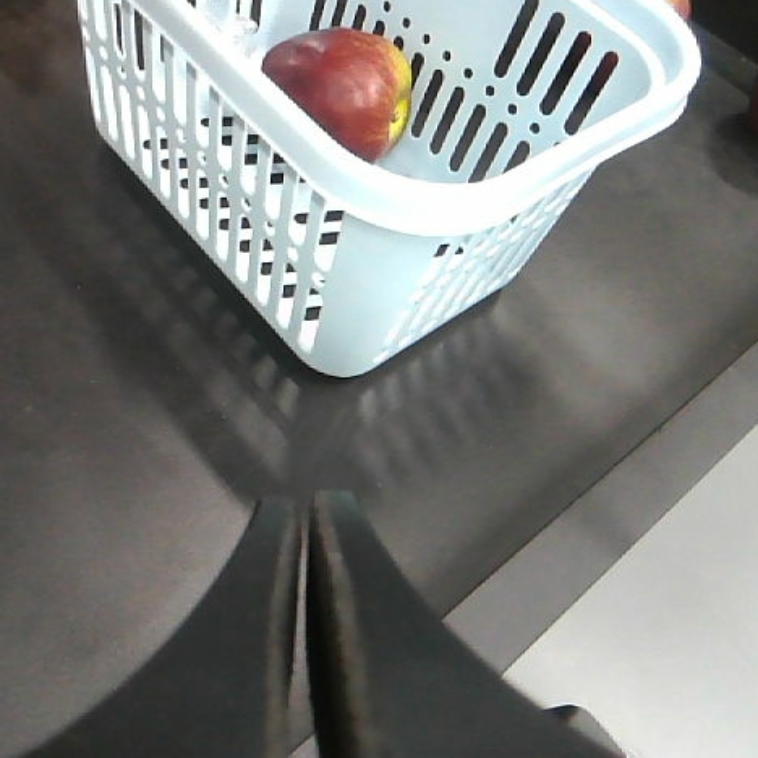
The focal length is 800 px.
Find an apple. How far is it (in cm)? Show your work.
Position in the image: (347, 76)
Endpoints: (304, 35), (404, 129)
Size in the image = √((404 - 304)² + (129 - 35)²) = 137 px
Physical size ≈ 7.3 cm
Depth = focal length · physical size / size in the image = 800 · 7.3 / 137 = 42.6 cm
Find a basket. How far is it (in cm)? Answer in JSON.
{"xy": [353, 255], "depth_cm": 30.5}
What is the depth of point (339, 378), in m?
0.396
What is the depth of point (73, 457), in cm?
34.5
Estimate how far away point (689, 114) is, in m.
0.579
